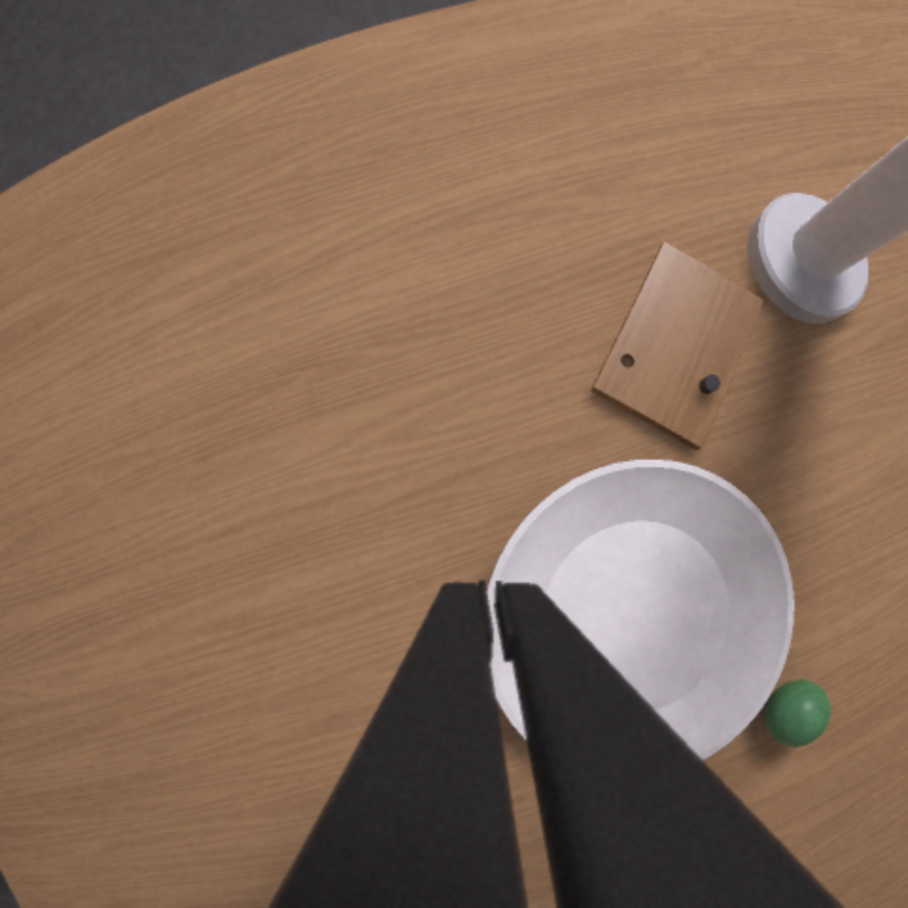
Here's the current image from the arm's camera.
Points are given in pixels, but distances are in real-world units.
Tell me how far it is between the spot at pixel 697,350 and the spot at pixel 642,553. 5.0 inches.
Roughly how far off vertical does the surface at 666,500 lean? 56 deg.
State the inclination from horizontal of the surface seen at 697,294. 0 deg.
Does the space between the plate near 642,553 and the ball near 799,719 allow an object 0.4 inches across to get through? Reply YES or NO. NO.
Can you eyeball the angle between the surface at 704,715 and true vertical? 55 deg.
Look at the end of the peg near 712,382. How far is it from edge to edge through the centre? 0.4 inches.
